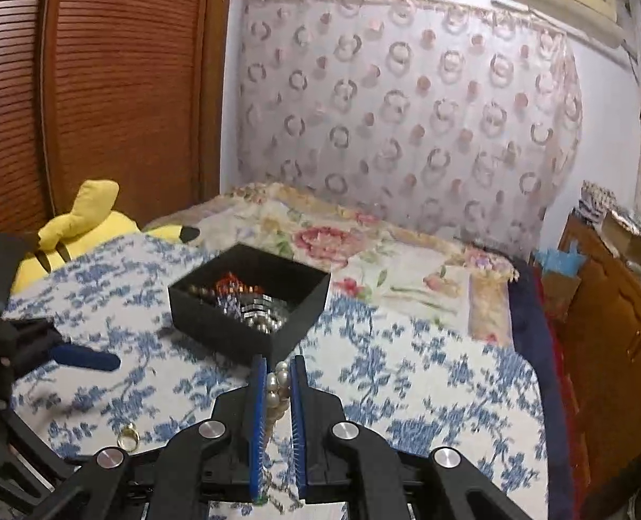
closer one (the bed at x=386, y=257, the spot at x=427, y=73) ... the bed at x=386, y=257
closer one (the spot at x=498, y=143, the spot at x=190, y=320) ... the spot at x=190, y=320
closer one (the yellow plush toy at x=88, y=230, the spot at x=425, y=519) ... the spot at x=425, y=519
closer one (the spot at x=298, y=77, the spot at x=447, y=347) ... the spot at x=447, y=347
